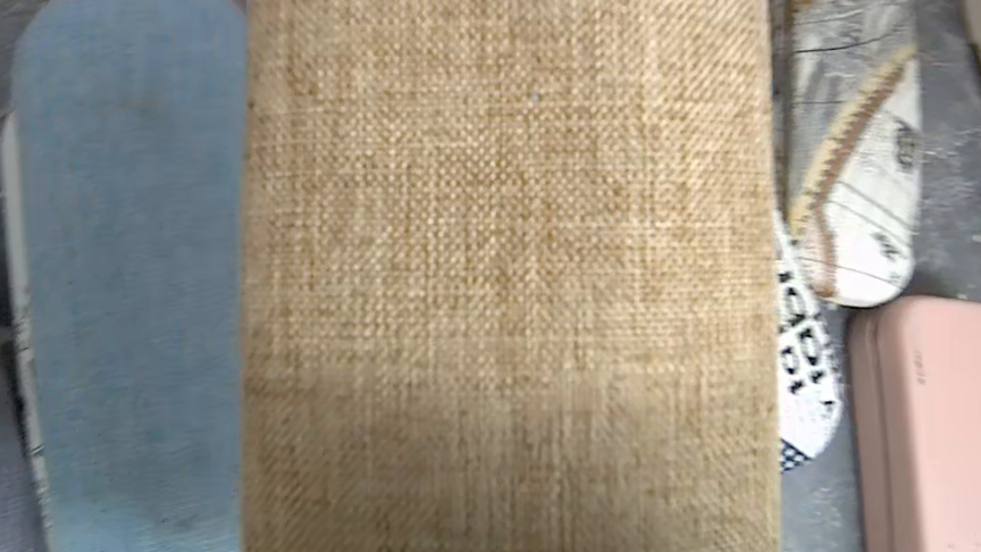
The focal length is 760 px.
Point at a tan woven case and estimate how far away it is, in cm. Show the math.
Pixel: (510, 202)
Endpoints: (243, 307), (774, 307)
Apparent size = 774 - 243 = 531 px
Real size ≈ 5.9 cm
Distance = focal length × real size / apparent size = 760 × 5.9 / 531 = 8.4 cm
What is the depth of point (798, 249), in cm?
29.3
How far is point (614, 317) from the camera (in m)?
0.079
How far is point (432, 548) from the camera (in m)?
0.079
